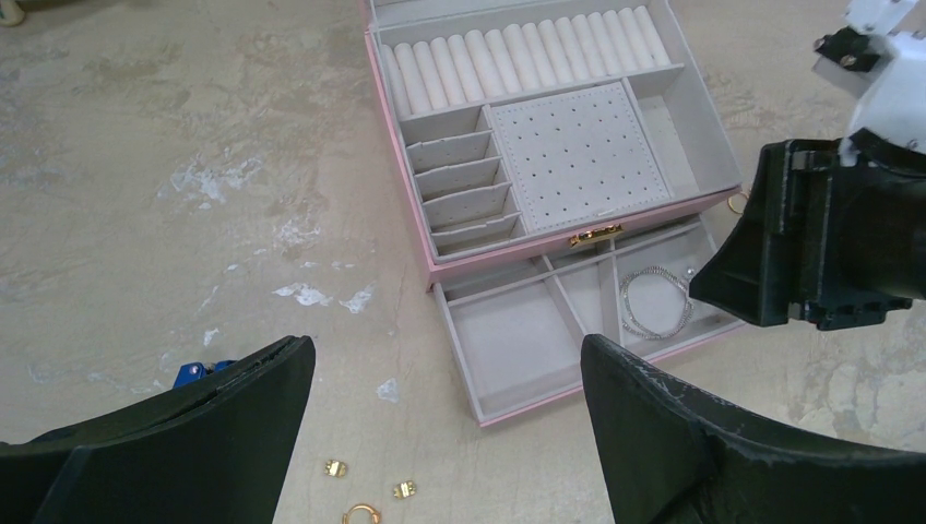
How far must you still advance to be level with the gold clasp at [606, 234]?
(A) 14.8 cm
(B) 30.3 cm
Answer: (A) 14.8 cm
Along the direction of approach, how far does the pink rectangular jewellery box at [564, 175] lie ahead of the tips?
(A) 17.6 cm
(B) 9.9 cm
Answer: (A) 17.6 cm
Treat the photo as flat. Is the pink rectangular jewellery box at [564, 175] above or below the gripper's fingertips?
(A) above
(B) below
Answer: (A) above
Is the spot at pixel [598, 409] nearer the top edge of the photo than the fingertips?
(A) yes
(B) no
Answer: (B) no
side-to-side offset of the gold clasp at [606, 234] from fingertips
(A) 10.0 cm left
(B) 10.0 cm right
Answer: (B) 10.0 cm right
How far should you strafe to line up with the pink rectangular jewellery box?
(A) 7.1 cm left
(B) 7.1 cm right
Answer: (B) 7.1 cm right
